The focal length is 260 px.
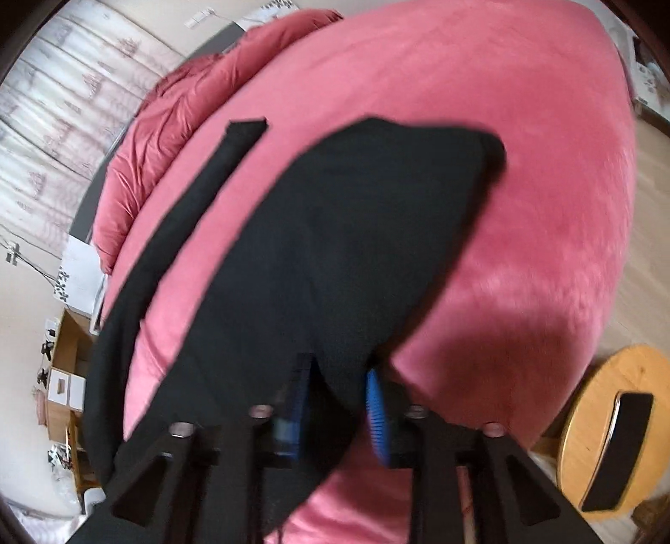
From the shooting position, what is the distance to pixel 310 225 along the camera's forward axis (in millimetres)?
165

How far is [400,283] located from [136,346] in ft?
1.247

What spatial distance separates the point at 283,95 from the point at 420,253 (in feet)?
1.374

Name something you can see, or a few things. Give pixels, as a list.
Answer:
- stool [592,395]

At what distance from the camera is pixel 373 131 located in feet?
0.572

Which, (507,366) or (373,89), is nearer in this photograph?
(507,366)

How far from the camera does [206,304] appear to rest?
0.660 feet

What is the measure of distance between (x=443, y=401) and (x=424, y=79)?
0.926 ft

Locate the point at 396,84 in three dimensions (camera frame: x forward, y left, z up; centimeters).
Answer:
(22.2, -6.5, 20.3)

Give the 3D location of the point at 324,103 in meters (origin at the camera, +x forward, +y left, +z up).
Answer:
(0.275, 0.013, 0.209)

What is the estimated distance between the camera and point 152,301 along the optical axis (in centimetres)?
30.7

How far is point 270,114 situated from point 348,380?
410 millimetres

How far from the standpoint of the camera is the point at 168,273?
1.015 feet

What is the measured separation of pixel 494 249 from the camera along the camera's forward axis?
11.5cm

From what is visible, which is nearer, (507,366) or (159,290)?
(507,366)

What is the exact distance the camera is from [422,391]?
0.110 m

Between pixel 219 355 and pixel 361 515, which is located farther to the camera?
pixel 219 355

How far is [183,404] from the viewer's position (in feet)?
0.567
